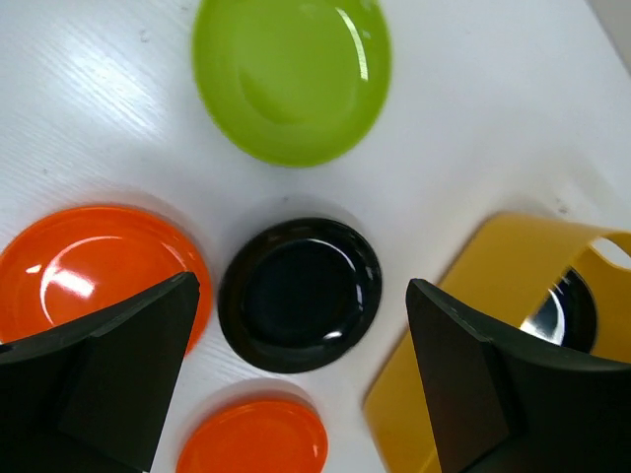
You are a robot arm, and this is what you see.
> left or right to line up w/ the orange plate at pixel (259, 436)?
left
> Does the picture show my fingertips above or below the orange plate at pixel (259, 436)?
Above
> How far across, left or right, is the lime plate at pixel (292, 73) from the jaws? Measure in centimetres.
left: 1.3
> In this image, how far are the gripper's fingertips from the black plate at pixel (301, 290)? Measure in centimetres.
19.9
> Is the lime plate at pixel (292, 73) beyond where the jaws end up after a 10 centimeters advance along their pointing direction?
Yes
